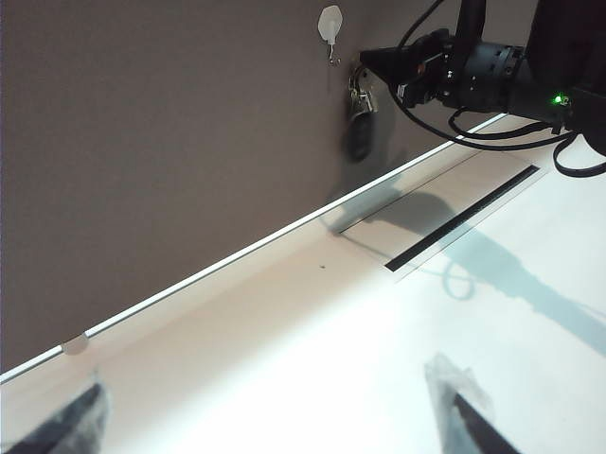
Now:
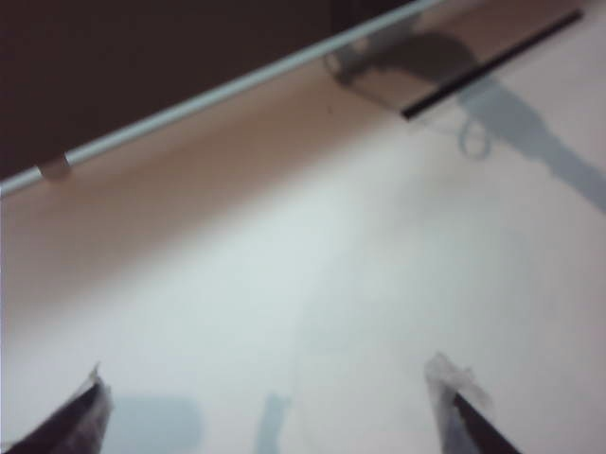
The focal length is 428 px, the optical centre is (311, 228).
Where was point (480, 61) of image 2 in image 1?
[457, 211]
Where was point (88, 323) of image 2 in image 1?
out of view
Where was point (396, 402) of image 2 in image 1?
out of view
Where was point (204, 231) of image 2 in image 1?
[213, 392]
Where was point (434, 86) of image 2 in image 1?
[417, 236]
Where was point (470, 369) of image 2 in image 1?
out of view
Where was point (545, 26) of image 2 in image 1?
[508, 174]
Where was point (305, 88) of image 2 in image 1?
[302, 245]
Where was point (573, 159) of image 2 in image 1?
[553, 295]
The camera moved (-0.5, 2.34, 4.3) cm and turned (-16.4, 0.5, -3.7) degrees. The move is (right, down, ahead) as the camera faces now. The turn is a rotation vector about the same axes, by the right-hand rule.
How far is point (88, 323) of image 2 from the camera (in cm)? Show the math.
Match in image 1: out of view, so can't triangulate
Depth by eye: about 31.5 cm
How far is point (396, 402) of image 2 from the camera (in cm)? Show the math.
Match in image 1: out of view, so can't triangulate
Depth by eye: about 30.2 cm
